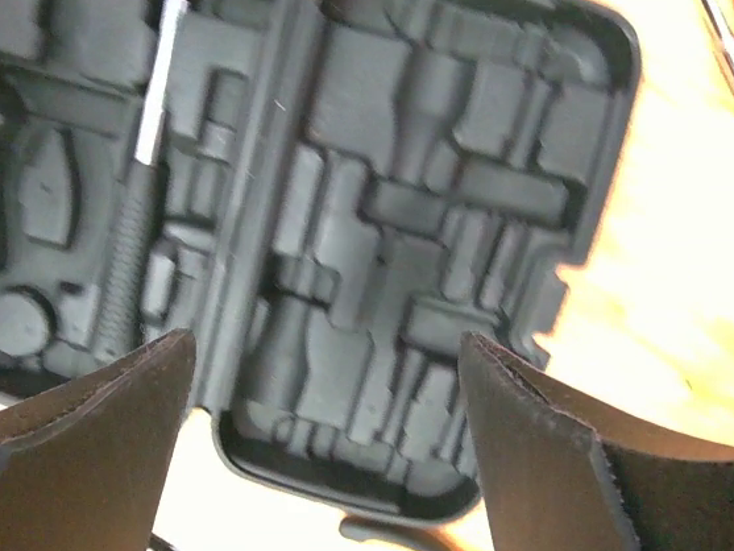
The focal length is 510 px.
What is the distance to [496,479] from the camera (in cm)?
11.8

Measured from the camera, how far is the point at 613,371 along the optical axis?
273 mm

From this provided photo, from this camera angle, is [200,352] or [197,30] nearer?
[197,30]

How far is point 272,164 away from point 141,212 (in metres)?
0.07

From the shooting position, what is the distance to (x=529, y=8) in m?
0.22

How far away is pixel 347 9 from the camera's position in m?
0.23

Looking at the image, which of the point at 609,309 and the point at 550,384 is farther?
the point at 609,309

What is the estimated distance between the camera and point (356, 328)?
0.812 feet

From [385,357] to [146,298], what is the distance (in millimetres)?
121

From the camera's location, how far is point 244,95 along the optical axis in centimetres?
22.8

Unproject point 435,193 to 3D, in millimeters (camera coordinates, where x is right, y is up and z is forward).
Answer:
(32, 39, 246)

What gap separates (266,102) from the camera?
223 mm

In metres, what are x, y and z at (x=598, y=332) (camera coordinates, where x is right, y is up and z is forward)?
(0.120, -0.030, 0.270)

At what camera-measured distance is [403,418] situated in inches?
10.11

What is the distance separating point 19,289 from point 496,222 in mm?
246

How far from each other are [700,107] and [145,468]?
0.28m

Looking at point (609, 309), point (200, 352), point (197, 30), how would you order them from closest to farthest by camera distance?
point (197, 30)
point (200, 352)
point (609, 309)

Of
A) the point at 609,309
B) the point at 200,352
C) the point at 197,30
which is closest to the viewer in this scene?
the point at 197,30

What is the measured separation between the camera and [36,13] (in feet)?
0.73

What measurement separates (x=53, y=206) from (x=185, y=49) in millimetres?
102

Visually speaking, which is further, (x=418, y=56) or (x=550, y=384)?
(x=418, y=56)

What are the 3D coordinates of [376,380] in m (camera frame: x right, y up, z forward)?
(0.004, -0.051, 0.251)

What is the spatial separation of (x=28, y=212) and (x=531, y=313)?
0.811 feet
